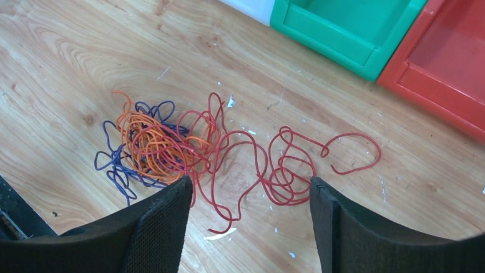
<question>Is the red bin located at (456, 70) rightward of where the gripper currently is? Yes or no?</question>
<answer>Yes</answer>
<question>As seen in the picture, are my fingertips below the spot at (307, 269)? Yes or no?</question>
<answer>No</answer>
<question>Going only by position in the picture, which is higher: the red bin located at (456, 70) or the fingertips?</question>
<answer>The red bin located at (456, 70)</answer>
